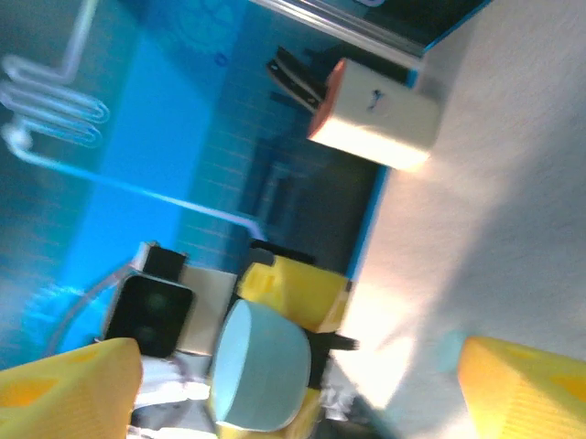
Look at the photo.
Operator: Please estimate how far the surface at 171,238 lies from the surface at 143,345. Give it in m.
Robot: 0.62 m
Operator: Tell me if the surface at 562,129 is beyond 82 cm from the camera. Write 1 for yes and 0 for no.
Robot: 0
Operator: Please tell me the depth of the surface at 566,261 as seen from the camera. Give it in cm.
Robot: 34 cm
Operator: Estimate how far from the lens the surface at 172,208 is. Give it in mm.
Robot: 776 mm
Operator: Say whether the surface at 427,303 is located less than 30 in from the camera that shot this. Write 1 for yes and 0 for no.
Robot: 1
